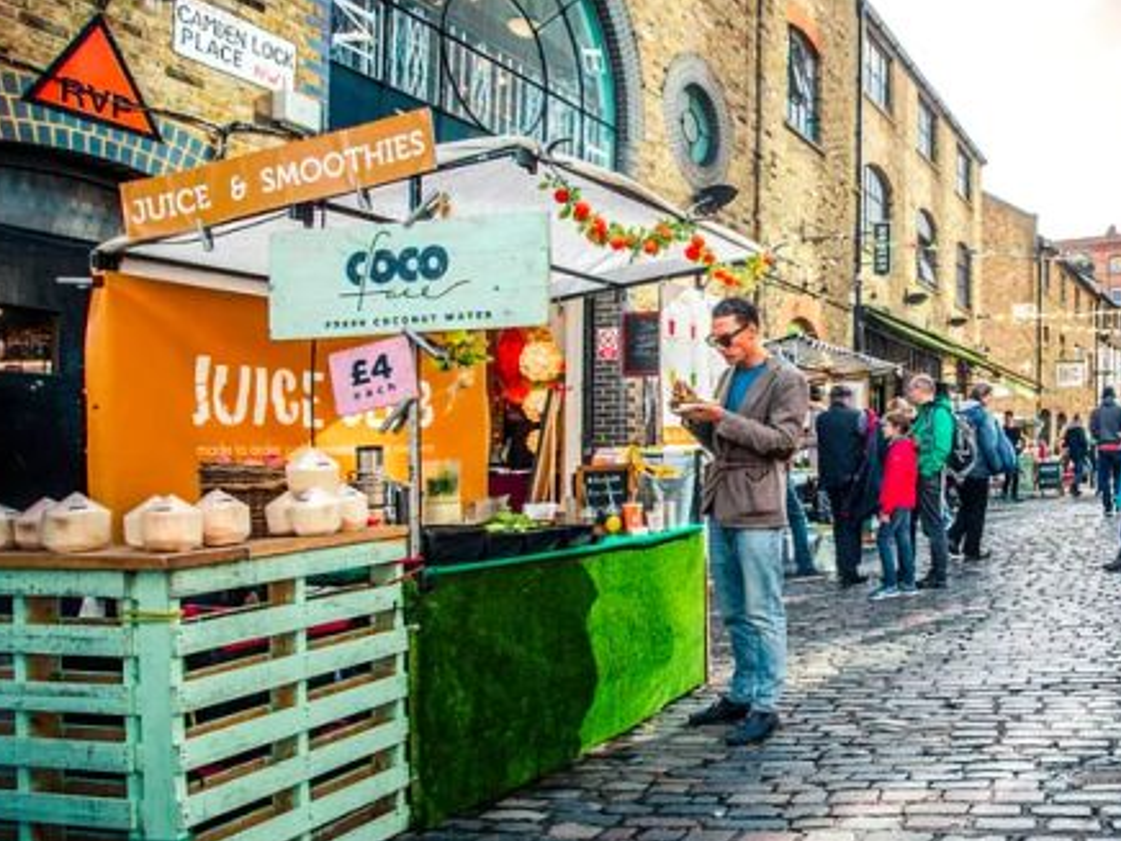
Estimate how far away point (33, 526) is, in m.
3.676
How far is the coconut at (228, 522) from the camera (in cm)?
367.0
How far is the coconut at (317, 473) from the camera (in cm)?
434.4
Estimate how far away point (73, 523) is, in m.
3.584
